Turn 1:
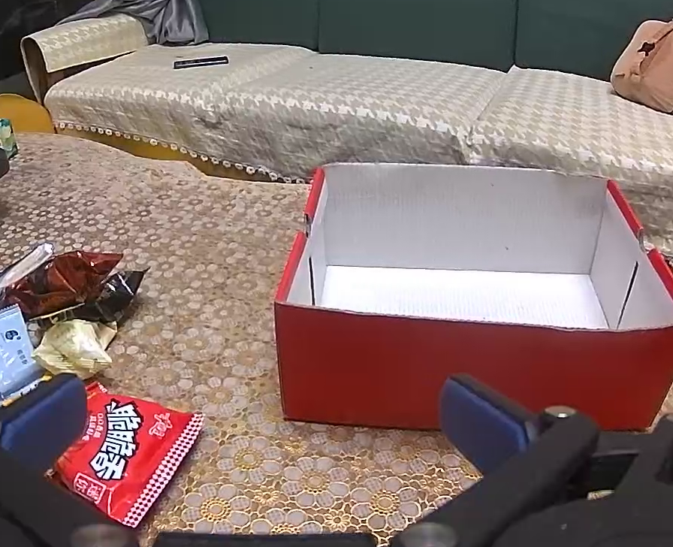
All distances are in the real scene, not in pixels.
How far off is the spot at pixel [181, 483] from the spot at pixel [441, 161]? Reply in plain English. It comes to 91.5 centimeters.
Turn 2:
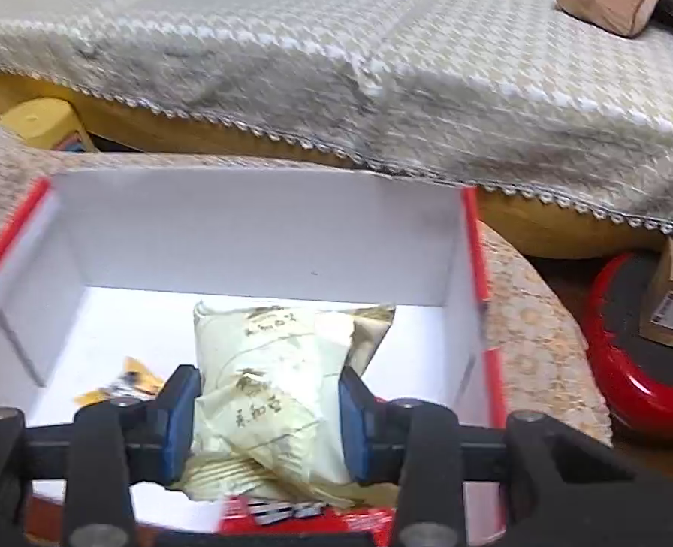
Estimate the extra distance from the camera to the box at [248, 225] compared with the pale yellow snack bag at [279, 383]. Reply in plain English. The box at [248, 225] is 23.1 centimeters farther back.
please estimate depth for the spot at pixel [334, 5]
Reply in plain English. Estimated at 102.1 centimeters.
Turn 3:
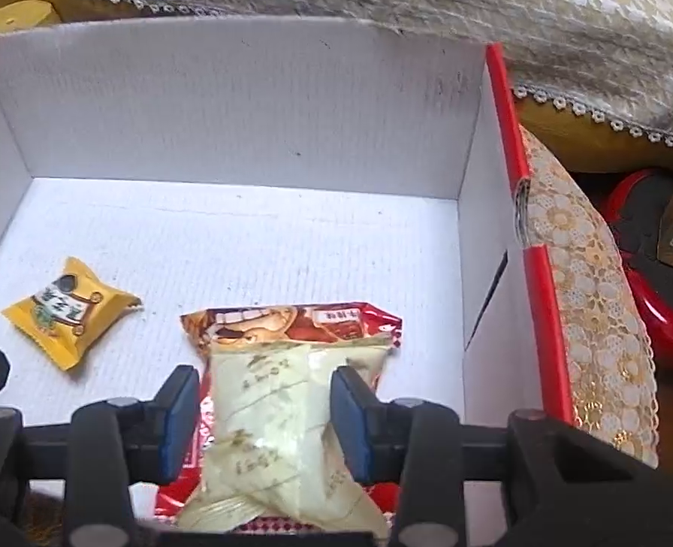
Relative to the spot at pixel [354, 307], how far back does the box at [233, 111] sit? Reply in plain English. Just about 4.1 centimeters.
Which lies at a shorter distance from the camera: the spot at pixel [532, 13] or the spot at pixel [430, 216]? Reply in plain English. The spot at pixel [430, 216] is in front.
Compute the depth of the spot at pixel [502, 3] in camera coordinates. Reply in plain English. About 72.2 centimeters from the camera.
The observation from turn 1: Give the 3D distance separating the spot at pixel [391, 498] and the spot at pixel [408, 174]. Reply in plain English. Roughly 28.6 centimeters.
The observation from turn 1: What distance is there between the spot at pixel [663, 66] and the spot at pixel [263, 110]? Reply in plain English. The distance is about 100.5 centimeters.
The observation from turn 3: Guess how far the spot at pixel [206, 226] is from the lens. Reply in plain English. 30.8 centimeters from the camera.
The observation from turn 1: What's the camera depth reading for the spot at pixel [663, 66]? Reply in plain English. Depth: 115.1 centimeters.
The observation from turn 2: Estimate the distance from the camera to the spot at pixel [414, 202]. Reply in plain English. Approximately 33.8 centimeters.
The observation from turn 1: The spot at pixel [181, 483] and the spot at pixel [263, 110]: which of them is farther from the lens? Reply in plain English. The farther one is the spot at pixel [263, 110].
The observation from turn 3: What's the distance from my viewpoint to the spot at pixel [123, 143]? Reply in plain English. About 30.3 centimeters.
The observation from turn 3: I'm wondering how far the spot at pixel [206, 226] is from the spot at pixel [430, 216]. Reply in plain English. Around 12.6 centimeters, point to point.
